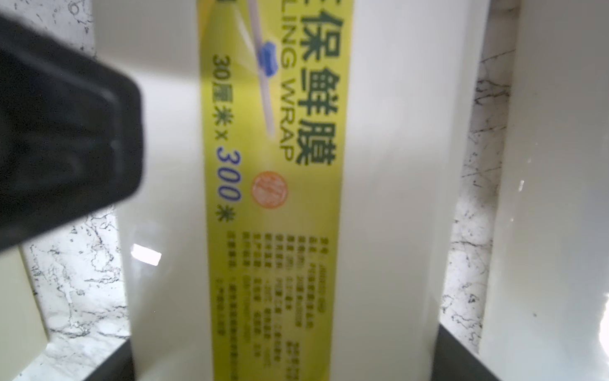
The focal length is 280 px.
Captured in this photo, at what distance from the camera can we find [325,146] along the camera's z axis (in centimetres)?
6.1

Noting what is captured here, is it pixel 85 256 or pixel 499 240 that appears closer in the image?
pixel 499 240

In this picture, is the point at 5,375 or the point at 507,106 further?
the point at 5,375

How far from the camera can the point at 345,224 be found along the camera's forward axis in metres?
0.065

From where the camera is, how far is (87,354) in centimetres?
20.5

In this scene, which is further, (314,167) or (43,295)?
(43,295)

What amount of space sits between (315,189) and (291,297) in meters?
0.026

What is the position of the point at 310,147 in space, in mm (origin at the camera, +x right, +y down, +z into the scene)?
(1, -9, 61)

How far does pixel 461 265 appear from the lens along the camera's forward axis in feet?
0.522

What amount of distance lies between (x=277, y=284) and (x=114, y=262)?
16.8 centimetres

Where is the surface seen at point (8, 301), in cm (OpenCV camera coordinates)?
(-19.4, 6.7, 17.7)

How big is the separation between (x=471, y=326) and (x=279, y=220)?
6.27 inches

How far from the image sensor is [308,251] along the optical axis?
6.6 centimetres

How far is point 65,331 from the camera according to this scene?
0.661 feet

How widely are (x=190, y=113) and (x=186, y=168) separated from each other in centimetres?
1.2

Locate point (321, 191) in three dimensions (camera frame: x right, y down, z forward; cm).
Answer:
(0.4, 0.0, 6.3)

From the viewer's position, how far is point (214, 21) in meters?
0.055

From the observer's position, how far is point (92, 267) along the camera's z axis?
185mm

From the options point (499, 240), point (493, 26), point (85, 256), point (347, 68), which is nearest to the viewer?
point (347, 68)

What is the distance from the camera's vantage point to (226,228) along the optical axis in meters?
0.065

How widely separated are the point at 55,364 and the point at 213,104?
10.63 inches

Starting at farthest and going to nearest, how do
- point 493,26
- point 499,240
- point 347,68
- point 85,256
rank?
1. point 85,256
2. point 499,240
3. point 493,26
4. point 347,68
